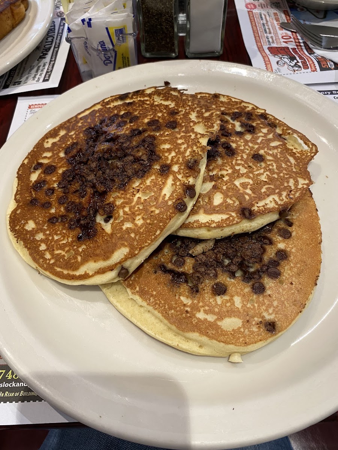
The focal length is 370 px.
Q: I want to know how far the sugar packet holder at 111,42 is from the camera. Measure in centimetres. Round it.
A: About 41cm from the camera.
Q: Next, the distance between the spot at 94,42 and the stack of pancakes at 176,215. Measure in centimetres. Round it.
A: It's about 24cm.
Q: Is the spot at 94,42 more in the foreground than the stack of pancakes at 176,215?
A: no
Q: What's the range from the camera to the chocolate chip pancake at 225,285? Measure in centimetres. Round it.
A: Around 29cm.
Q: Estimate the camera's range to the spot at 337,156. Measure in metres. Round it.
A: Approximately 0.35m.
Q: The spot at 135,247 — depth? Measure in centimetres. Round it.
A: 28cm from the camera.
